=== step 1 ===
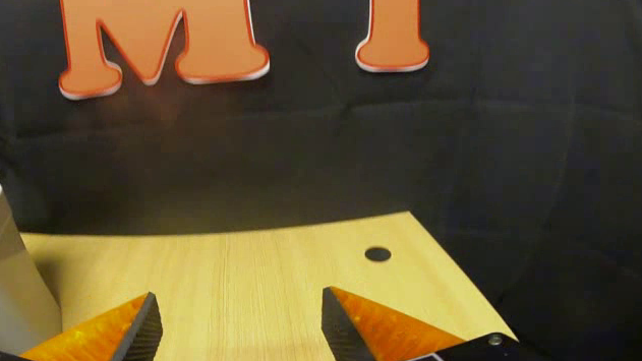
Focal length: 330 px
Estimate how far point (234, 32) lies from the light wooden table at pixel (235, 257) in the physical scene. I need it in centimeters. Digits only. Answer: 41.1
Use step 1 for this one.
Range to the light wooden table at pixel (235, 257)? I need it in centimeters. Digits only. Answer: 53.8
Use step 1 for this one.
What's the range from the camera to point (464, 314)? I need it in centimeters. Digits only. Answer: 42.0
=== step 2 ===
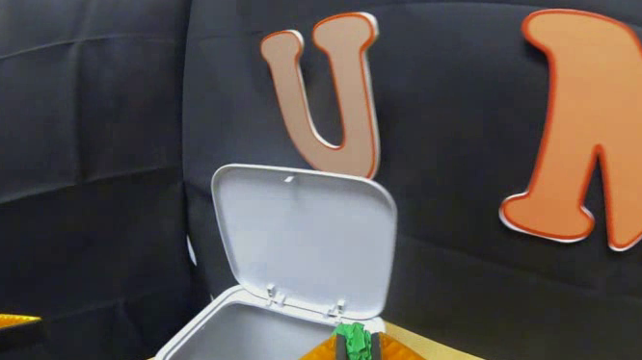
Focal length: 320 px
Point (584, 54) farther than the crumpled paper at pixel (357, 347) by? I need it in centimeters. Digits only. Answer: 9.5
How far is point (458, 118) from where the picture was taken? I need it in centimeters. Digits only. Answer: 34.9
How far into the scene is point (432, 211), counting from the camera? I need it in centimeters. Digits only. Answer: 41.7
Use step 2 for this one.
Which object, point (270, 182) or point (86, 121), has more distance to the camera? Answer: point (86, 121)
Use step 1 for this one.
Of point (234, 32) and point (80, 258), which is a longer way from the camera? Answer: point (80, 258)
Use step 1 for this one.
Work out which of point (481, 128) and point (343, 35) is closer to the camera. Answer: point (343, 35)
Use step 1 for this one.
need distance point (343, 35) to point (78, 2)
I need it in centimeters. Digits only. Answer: 40.1
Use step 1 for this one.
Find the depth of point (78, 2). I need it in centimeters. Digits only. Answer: 29.4
